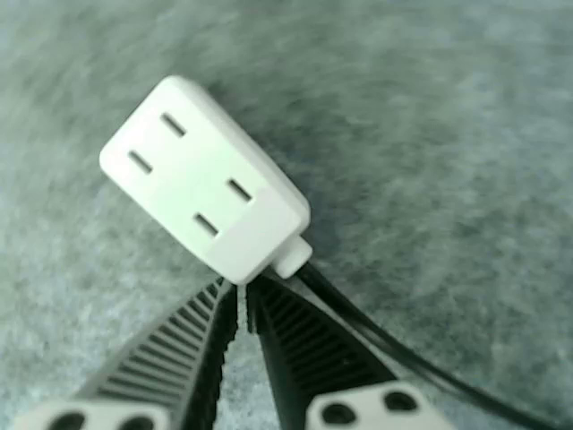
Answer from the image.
Along its longest axis, the small white plug at (183, 160) measures 5.4 cm.
A gripper closing on the small white plug at (183, 160) needs an opening of about 3.0 cm.
